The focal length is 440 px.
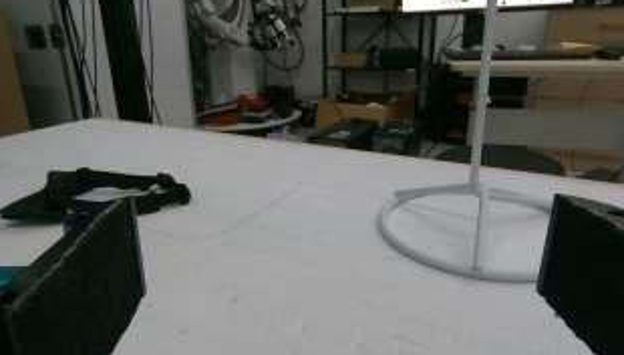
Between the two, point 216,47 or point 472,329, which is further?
point 216,47

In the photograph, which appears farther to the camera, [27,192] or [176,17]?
[176,17]

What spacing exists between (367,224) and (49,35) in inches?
89.40

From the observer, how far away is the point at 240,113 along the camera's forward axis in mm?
3119

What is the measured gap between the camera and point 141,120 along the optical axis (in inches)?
58.69

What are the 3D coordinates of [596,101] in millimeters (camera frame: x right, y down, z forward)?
(1310, -346, 2078)

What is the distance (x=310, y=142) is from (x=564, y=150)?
1140 mm

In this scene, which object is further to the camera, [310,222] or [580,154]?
[580,154]

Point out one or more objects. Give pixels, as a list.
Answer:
- white wire display rack [472, 232]

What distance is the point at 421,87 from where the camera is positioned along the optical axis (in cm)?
288.4

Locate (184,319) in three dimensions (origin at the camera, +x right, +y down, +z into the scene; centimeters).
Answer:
(-6.3, 7.0, 21.1)

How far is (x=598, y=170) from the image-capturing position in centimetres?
200.5

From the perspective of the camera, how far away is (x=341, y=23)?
11.383 feet

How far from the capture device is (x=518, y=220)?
0.31 m

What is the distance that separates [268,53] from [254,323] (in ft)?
12.08

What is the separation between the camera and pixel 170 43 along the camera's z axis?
2.42 m

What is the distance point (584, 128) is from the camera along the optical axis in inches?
68.64

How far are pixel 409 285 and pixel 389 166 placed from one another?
0.21 m
